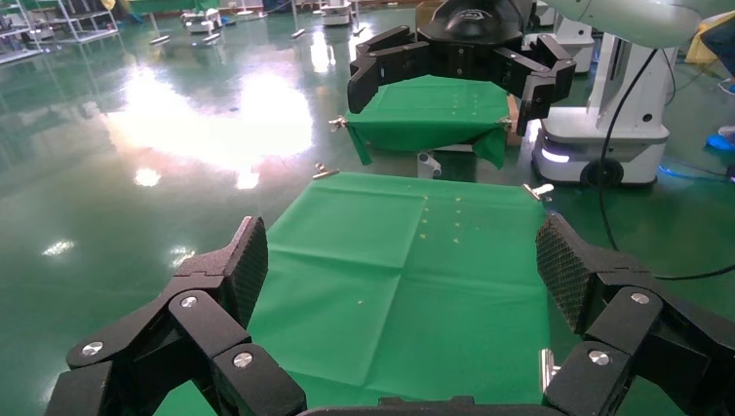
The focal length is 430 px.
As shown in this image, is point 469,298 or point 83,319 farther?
point 83,319

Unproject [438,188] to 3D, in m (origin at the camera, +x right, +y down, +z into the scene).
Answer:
(0.181, -0.050, 1.085)

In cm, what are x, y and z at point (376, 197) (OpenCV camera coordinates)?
(2.3, -2.6, 104.9)

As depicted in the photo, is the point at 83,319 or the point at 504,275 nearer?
the point at 504,275

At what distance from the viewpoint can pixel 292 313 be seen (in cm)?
73.7

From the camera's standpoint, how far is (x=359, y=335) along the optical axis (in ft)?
2.294

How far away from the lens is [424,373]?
0.640m

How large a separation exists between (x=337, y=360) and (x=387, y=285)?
7.20 inches

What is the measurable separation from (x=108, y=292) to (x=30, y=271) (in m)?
0.426

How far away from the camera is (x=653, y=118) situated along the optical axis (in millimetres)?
1731

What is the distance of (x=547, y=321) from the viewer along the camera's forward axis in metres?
0.718

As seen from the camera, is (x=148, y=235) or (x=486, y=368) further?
(x=148, y=235)

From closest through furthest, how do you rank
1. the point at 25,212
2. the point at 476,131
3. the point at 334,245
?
the point at 334,245 → the point at 476,131 → the point at 25,212

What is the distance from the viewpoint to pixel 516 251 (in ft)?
2.854

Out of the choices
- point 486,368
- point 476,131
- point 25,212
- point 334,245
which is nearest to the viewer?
point 486,368

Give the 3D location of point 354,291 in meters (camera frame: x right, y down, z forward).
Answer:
(-0.024, 0.154, 0.783)

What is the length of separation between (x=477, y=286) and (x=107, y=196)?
7.423 ft

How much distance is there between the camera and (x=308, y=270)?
82.7 cm

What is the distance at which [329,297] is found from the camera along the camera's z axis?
77.0cm

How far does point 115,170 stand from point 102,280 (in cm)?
103.5

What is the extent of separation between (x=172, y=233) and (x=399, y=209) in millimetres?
1469

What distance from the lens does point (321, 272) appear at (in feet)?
2.705

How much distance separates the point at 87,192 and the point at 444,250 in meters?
2.287
